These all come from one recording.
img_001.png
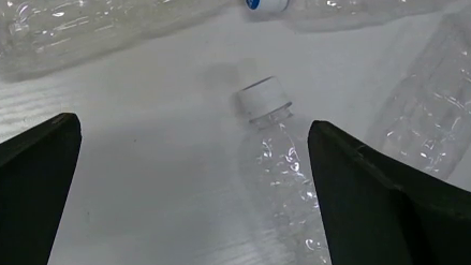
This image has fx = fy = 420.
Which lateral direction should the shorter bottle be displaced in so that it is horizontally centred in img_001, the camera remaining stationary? left
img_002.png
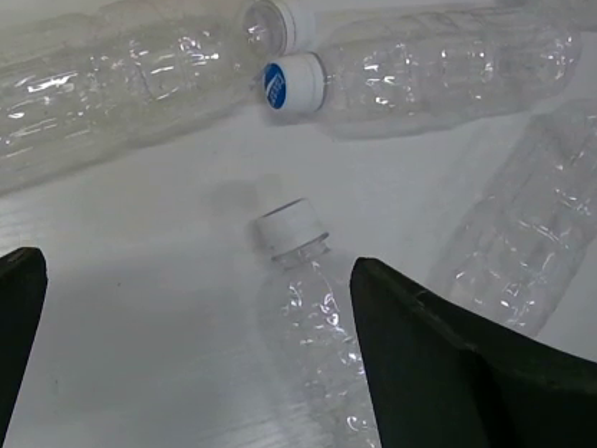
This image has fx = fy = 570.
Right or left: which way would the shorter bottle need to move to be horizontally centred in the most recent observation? left
